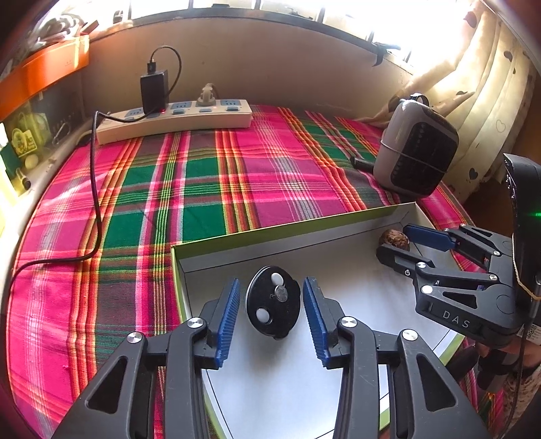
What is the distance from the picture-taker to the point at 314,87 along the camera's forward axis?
393 mm

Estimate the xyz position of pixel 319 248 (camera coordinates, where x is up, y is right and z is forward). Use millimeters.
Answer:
(-15, 41, 173)

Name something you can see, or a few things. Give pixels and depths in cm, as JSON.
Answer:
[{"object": "walnut", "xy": [394, 238], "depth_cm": 16.5}, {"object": "white power strip", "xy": [176, 120], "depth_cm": 24.9}, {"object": "black round disc", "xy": [273, 302], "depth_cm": 11.9}]

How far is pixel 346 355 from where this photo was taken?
0.06 metres

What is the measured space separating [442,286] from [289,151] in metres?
0.24

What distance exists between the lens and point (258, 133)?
0.29 meters

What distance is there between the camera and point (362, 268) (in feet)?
0.55

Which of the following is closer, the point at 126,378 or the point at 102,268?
the point at 126,378

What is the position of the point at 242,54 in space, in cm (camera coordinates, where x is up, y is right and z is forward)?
(36.1, -5.8, 31.5)

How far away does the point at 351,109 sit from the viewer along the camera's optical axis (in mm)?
441

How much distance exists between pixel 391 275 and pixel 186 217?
194 millimetres

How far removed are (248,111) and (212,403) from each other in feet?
1.11

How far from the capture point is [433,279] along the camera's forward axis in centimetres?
10.7

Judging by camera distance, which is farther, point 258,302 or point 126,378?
point 258,302

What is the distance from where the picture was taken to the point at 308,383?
10.6cm

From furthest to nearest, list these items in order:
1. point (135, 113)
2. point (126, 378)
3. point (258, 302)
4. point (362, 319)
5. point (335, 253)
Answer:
point (135, 113)
point (335, 253)
point (362, 319)
point (258, 302)
point (126, 378)

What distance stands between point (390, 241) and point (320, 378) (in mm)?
129

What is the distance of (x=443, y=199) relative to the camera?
301mm
